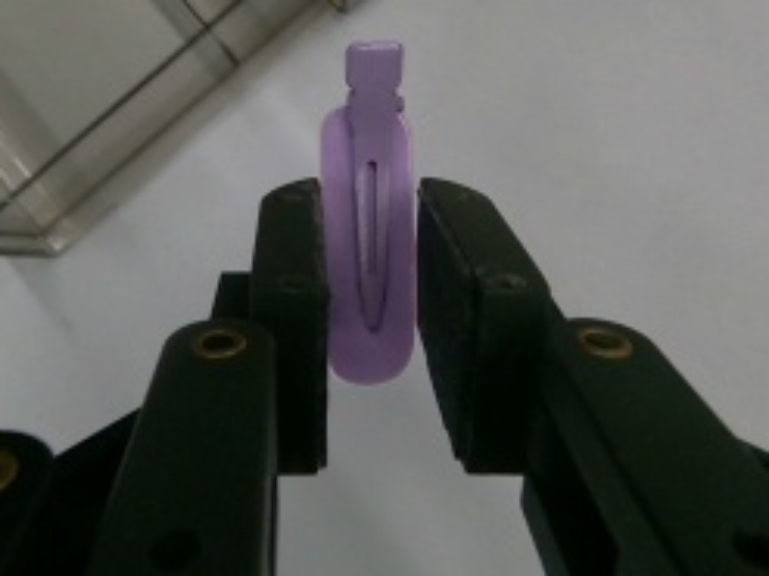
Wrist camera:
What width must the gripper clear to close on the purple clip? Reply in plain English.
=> The purple clip: about 0.012 m.
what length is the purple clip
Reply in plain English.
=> I make the purple clip about 0.046 m.
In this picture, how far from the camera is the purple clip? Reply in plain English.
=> That's 0.092 m.
